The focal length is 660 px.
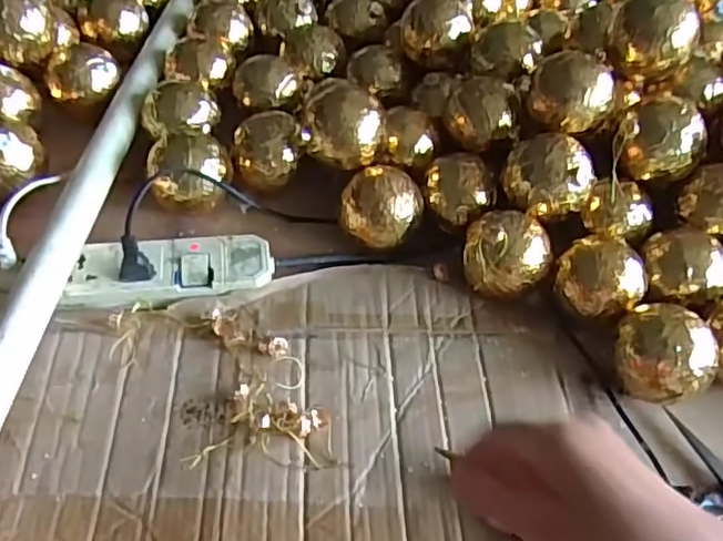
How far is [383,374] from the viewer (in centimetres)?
51.9

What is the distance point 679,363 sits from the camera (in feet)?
1.564

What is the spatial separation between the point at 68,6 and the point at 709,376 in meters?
0.742

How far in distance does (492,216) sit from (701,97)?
0.817 feet

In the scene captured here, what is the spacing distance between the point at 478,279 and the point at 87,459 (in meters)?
0.320

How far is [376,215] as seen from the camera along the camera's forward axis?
0.559 m

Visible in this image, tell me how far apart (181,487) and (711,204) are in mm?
483

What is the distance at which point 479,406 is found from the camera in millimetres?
505

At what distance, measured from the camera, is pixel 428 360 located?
53.1cm

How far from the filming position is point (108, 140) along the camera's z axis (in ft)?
1.969

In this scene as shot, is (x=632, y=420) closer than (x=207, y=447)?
No

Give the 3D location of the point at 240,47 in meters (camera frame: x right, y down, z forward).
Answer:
(-0.135, -0.249, 0.740)

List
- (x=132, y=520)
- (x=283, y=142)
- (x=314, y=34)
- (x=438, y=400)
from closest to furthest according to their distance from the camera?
(x=132, y=520) < (x=438, y=400) < (x=283, y=142) < (x=314, y=34)

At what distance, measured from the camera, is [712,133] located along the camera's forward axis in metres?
0.642

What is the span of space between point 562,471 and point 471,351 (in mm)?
225

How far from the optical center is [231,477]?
0.451 metres

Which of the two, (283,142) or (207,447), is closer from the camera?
(207,447)

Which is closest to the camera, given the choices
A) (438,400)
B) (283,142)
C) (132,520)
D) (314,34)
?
(132,520)

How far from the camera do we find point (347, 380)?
0.511m

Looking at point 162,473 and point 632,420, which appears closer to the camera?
point 162,473

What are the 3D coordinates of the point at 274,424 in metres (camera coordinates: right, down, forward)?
(-0.062, 0.109, 0.470)

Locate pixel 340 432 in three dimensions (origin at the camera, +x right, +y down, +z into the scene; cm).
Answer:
(-1.5, 11.8, 48.2)

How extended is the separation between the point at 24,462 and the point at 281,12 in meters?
0.534
